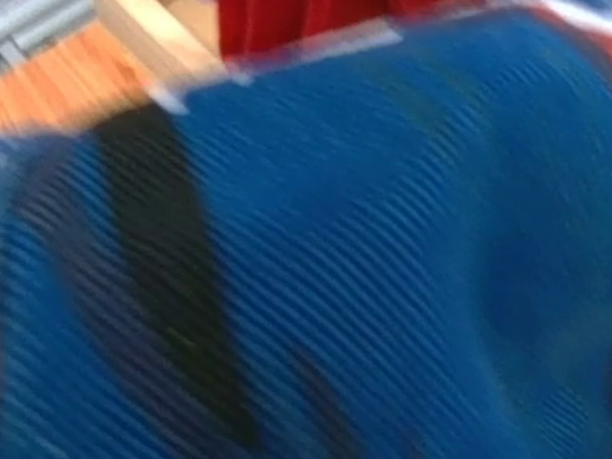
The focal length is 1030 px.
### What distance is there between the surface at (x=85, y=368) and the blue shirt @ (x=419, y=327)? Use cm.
I get 2.9 cm.

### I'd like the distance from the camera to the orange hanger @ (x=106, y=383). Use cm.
I don't see the orange hanger anywhere in the frame.

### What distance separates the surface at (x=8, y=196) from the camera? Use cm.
Approximately 8.4 cm.

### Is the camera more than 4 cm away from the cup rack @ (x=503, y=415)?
I can't answer that: there isn't a cup rack in the photo.

